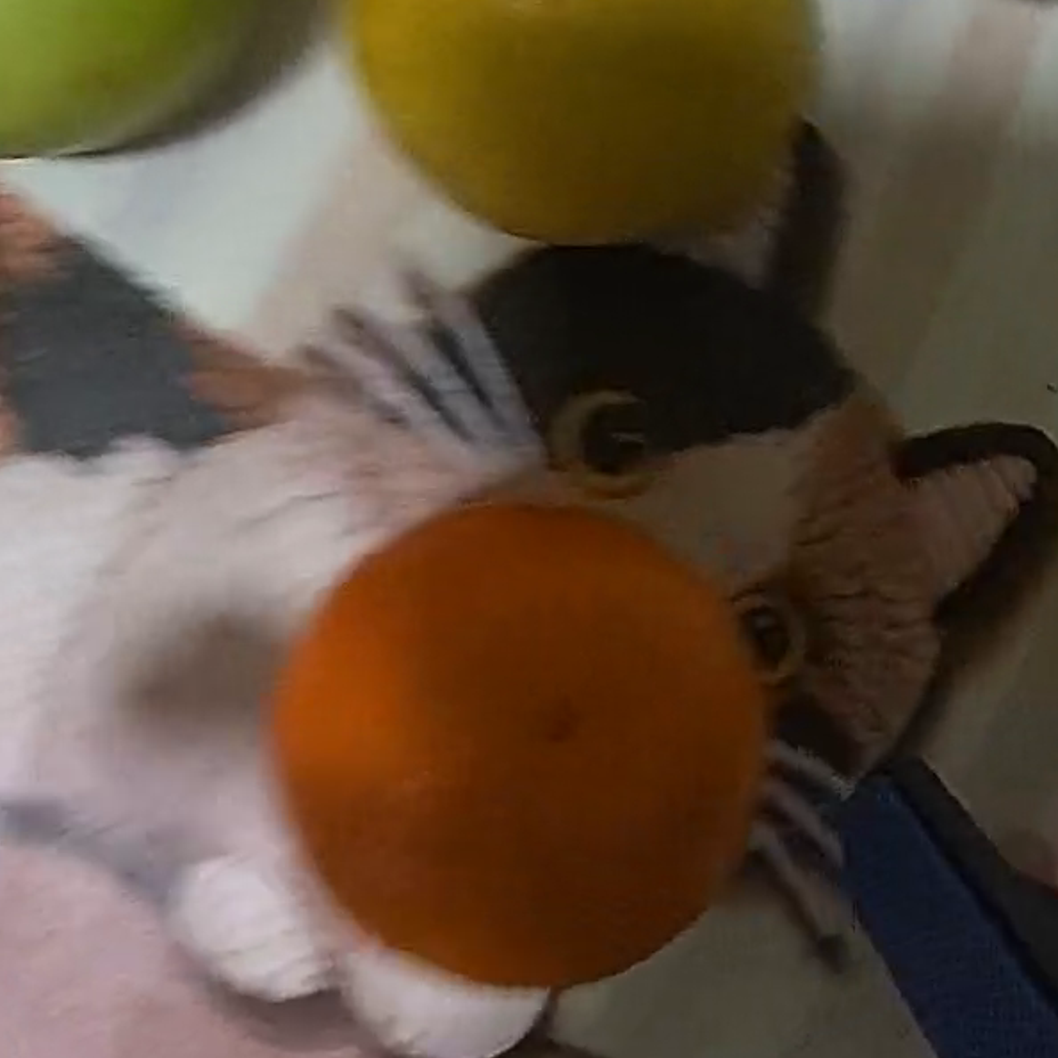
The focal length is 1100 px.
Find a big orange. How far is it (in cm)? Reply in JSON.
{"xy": [522, 709], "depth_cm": 11.7}
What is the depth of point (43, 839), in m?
0.164
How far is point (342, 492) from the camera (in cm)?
16.7
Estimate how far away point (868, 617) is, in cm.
16.4
